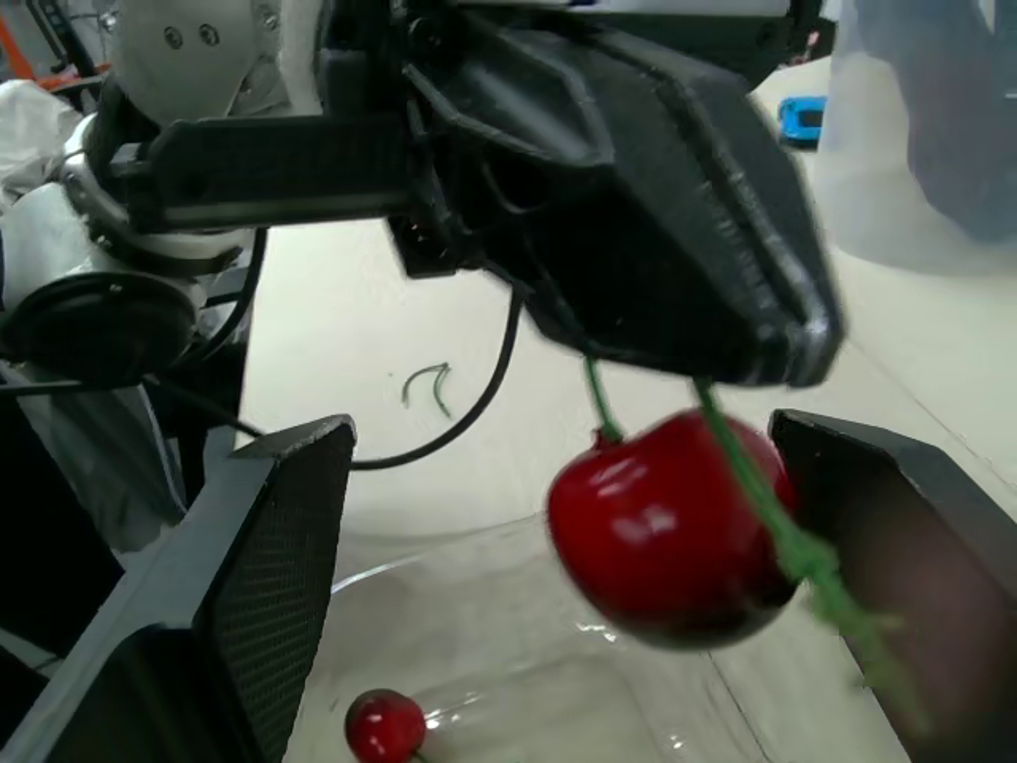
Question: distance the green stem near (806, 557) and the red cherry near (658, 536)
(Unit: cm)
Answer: ~1.7 centimetres

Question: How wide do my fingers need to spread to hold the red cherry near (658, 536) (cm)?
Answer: ~2.5 centimetres

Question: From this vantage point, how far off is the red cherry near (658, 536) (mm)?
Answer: ~77 millimetres

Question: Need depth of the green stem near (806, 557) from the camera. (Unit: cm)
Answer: ~7.2 centimetres

